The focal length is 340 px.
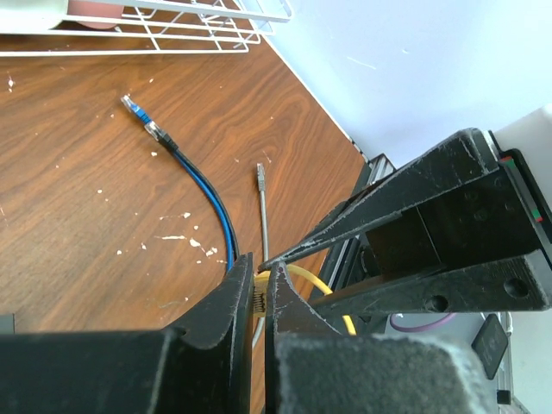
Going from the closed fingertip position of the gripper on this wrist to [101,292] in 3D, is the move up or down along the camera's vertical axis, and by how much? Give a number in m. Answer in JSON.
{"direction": "down", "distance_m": 0.055}

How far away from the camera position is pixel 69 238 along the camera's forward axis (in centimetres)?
31.6

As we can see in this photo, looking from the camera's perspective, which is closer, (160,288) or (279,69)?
(160,288)

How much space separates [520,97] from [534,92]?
2.0 cm

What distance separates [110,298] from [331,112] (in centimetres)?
59.0

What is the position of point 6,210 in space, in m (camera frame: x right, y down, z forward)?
(-0.242, 0.000, 0.292)

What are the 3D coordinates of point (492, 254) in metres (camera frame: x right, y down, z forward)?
(0.095, 0.020, 0.150)

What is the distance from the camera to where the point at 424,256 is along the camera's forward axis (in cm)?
18.4

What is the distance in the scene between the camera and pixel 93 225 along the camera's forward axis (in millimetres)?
333

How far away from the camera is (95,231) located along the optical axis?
332 millimetres

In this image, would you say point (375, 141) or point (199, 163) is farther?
point (375, 141)

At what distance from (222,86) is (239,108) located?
42mm

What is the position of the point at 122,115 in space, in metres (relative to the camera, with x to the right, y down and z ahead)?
(-0.188, -0.112, 0.394)

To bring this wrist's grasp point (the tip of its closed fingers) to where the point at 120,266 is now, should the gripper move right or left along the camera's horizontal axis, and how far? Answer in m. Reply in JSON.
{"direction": "left", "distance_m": 0.154}

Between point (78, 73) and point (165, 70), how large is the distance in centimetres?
11.5

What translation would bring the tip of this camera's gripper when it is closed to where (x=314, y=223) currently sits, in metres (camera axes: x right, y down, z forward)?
(0.062, -0.001, 0.402)

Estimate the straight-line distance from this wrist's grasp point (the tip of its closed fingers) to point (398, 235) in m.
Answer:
0.09

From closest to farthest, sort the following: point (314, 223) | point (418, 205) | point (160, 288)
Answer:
1. point (418, 205)
2. point (160, 288)
3. point (314, 223)

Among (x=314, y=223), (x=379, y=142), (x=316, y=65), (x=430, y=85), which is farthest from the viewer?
(x=379, y=142)

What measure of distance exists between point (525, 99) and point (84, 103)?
68.7 centimetres

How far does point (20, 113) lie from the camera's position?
0.33 meters

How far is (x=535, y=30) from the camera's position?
20.42 inches

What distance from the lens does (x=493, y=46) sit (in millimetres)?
552

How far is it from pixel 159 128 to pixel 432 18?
0.49m

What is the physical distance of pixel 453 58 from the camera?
0.59m

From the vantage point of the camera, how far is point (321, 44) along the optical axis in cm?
65.7

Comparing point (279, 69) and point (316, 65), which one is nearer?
point (279, 69)
